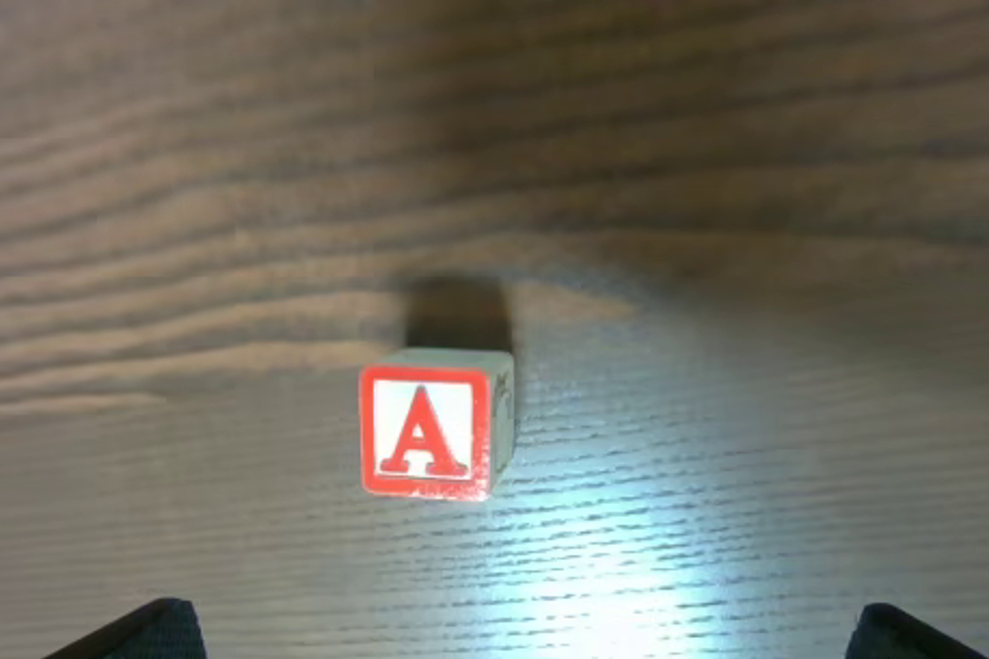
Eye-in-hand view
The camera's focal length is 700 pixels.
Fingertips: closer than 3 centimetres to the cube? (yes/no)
no
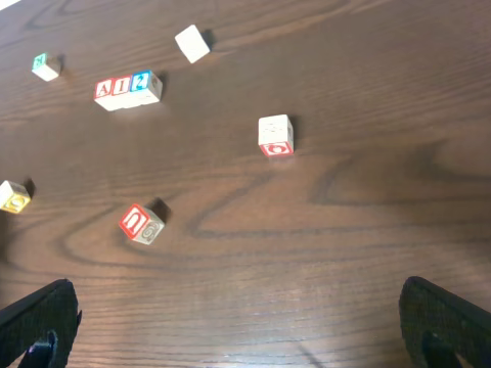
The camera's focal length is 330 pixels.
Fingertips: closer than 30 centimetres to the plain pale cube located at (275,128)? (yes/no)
yes
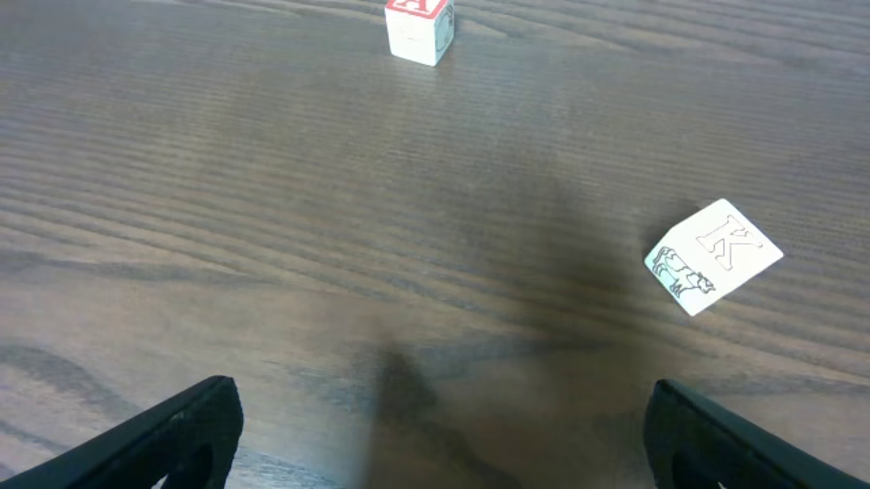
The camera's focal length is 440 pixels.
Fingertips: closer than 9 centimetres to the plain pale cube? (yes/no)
no
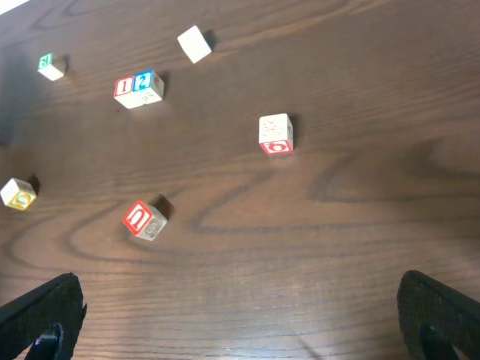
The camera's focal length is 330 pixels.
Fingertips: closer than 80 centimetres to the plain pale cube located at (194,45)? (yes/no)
yes
